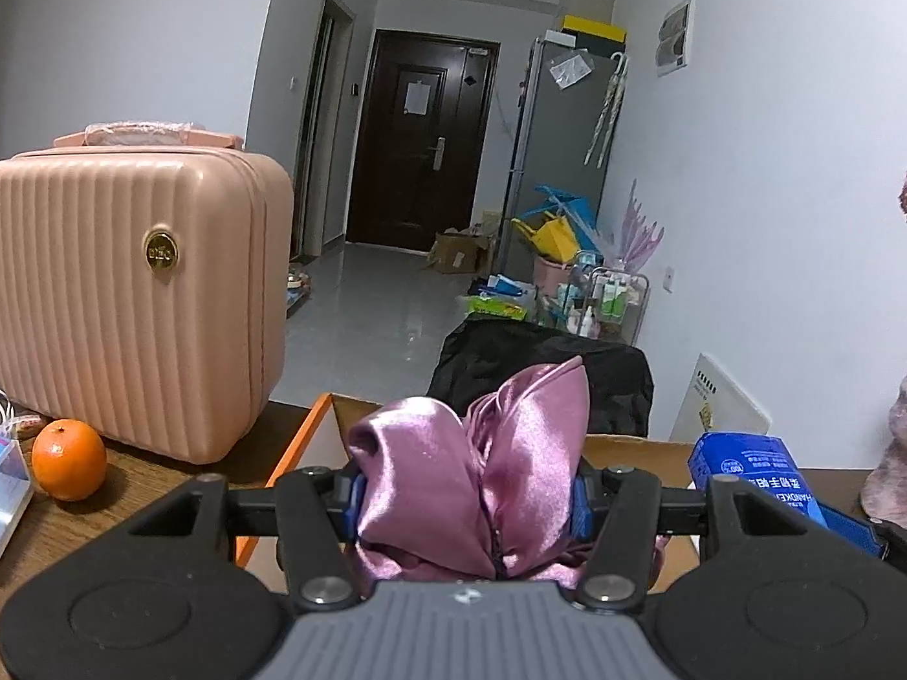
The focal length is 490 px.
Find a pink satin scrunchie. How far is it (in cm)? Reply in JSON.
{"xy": [463, 500], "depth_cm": 11.1}
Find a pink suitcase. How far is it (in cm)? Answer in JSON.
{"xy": [129, 272], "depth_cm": 25.9}
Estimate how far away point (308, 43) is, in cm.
260.8
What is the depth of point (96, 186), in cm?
23.7
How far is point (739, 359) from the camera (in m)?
1.126
